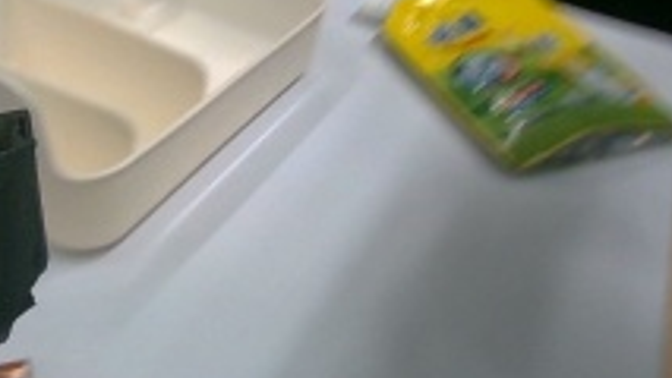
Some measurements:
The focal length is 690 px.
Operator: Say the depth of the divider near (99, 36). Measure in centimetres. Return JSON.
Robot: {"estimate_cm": 32.8}
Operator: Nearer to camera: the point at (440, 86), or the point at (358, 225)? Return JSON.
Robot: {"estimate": "point at (358, 225)"}
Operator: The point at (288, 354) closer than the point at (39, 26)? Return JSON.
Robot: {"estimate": true}
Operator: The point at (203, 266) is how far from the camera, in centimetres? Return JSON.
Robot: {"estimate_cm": 30.1}
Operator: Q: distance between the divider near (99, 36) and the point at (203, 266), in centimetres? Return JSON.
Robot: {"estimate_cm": 12.6}
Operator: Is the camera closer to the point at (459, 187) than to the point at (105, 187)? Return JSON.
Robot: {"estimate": false}
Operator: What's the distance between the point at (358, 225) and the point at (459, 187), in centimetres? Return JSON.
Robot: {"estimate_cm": 6.6}
